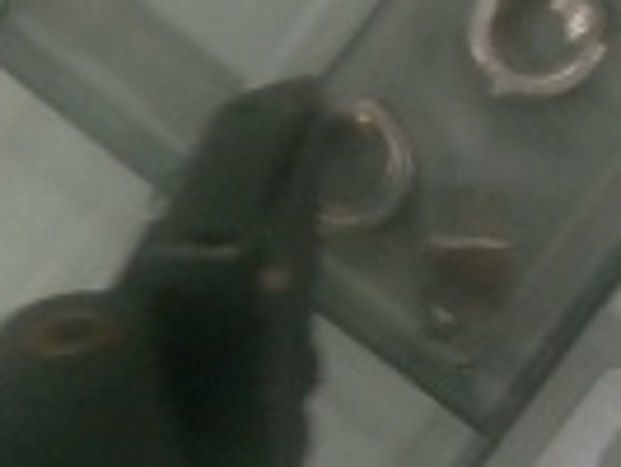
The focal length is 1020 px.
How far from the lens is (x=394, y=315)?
0.163 m

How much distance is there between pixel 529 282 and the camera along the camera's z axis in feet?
0.525

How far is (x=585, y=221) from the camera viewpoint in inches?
6.27

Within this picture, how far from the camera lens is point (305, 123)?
0.096m

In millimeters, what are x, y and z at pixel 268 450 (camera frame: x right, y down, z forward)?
(-3, 16, 81)

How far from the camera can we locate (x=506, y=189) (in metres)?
0.161

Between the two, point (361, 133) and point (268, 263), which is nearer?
point (268, 263)

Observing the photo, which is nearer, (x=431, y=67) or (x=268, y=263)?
(x=268, y=263)

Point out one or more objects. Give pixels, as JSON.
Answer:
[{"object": "small metal ring", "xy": [534, 35]}]

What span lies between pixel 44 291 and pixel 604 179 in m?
0.091

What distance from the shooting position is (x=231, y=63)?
0.539ft

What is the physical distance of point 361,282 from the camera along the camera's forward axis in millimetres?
163

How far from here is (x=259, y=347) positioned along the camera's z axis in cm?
7.7

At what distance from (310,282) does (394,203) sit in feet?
0.221

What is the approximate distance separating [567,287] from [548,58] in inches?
1.43

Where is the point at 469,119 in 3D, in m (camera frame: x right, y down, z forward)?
(0.026, -0.018, 0.161)

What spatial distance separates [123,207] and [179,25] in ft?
0.101
